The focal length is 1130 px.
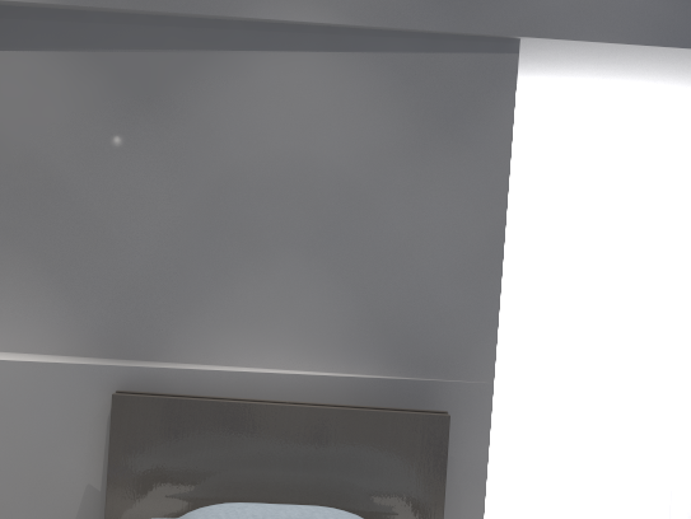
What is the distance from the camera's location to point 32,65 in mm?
3575

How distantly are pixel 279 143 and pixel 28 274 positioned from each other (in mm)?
906

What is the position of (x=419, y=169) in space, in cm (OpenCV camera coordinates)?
(23, -28, 361)

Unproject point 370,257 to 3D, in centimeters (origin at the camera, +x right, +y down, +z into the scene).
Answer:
(8, -1, 362)

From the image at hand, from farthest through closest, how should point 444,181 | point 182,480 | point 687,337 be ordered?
point 687,337, point 444,181, point 182,480

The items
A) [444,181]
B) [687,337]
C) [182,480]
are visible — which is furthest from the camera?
[687,337]

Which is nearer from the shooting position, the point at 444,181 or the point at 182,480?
the point at 182,480

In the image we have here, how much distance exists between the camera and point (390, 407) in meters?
3.49

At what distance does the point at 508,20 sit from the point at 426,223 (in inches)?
26.7

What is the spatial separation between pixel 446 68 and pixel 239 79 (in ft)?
2.14

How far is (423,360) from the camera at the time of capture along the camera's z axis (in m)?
3.63

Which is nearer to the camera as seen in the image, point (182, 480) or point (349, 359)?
point (182, 480)

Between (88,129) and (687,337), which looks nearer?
(88,129)

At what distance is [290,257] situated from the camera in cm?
361

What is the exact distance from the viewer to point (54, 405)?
3.45m

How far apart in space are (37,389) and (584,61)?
2164mm

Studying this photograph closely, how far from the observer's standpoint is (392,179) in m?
3.61

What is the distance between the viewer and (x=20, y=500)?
3450 millimetres

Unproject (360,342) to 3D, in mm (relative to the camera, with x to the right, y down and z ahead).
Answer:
(49, 269, 3629)

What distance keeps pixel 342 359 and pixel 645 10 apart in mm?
1455

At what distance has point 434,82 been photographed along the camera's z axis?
3.61m

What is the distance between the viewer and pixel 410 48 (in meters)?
3.60

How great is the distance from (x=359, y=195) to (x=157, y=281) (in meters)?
0.70
